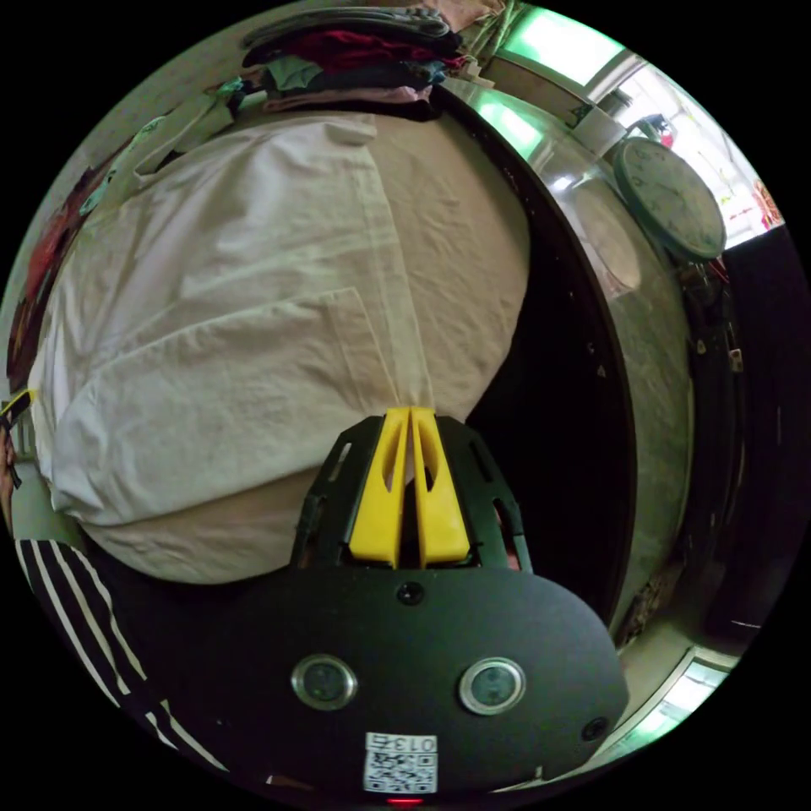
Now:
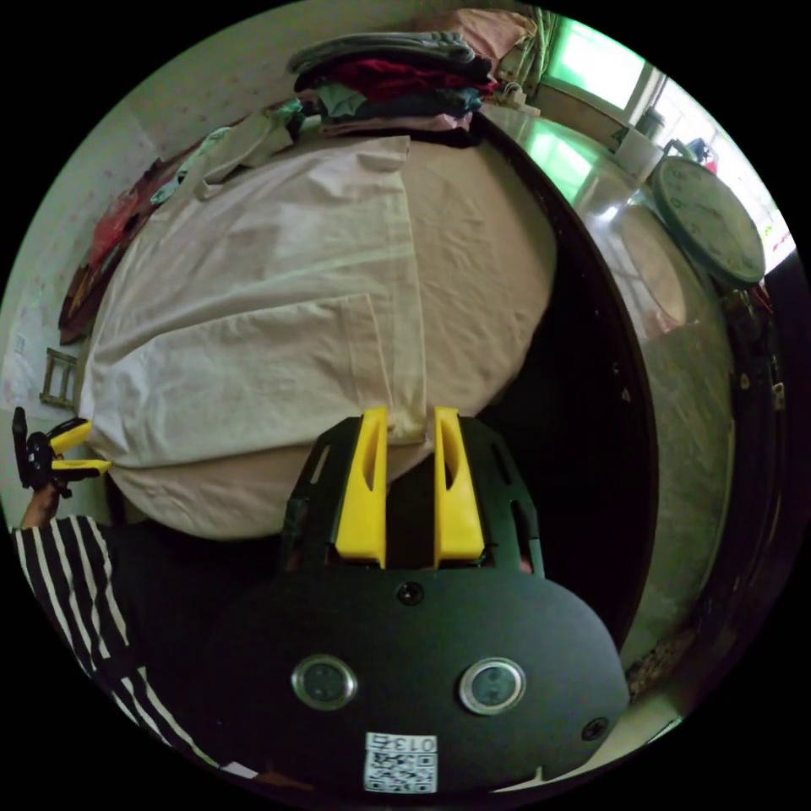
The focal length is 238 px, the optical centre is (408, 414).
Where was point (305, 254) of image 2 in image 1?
[268, 245]
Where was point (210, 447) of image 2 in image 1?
[199, 489]
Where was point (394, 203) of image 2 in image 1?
[366, 181]
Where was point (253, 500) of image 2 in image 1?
[265, 536]
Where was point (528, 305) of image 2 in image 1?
[511, 291]
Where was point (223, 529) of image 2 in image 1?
[237, 572]
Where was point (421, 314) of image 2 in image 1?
[412, 308]
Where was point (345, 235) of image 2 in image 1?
[313, 219]
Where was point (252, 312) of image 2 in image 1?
[214, 321]
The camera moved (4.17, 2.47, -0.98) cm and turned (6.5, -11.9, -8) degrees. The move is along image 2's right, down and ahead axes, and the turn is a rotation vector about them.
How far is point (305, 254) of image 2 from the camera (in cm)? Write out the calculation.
Match in image 1: (268, 245)
Lens distortion: too large to triangulate
Depth by eye ~ 20.1 cm
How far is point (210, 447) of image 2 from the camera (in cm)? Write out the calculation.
Match in image 1: (199, 489)
Lens distortion: too large to triangulate
Depth by eye ~ 17.3 cm
